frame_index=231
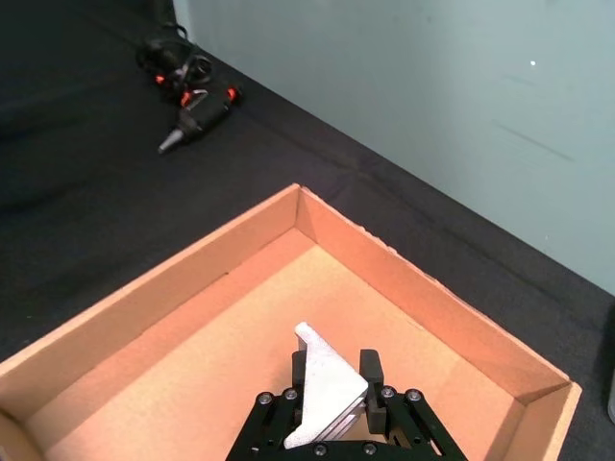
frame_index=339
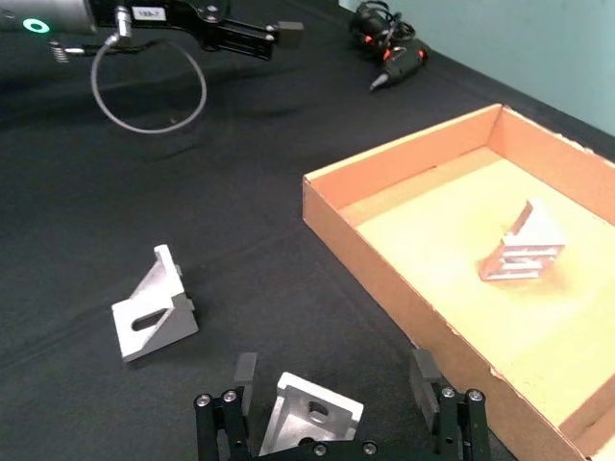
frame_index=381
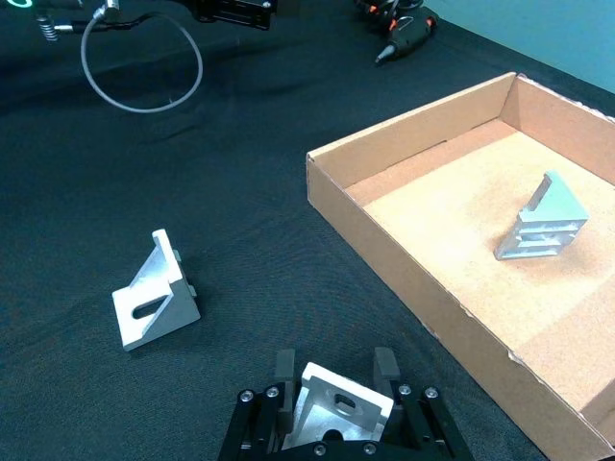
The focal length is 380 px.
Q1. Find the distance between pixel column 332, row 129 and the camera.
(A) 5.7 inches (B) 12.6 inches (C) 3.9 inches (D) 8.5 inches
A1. (B)

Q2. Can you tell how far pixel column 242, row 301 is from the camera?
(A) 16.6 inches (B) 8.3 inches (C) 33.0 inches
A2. (B)

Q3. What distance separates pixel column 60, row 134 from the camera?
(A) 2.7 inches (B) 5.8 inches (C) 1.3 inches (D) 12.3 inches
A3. (D)

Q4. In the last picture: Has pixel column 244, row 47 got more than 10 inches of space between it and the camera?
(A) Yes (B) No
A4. (A)

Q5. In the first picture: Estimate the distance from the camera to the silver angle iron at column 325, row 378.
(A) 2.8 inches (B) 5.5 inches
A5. (B)

